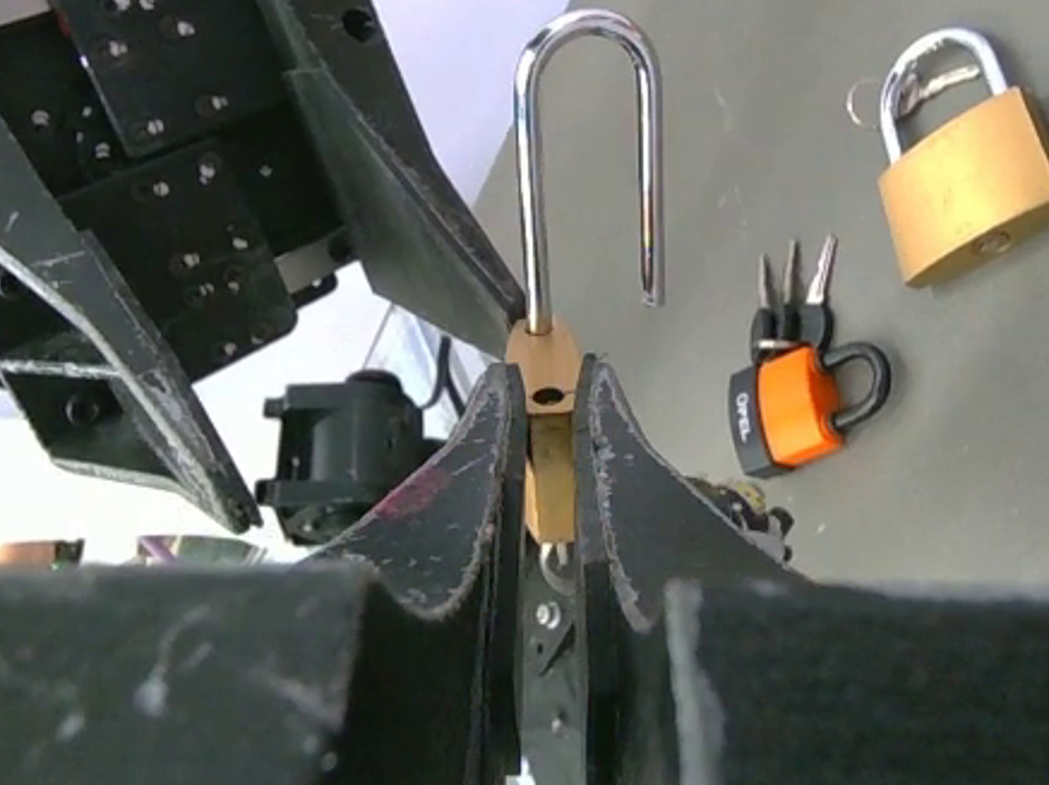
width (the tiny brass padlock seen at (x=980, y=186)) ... 0.062 m
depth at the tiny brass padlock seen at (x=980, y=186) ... 0.333 m
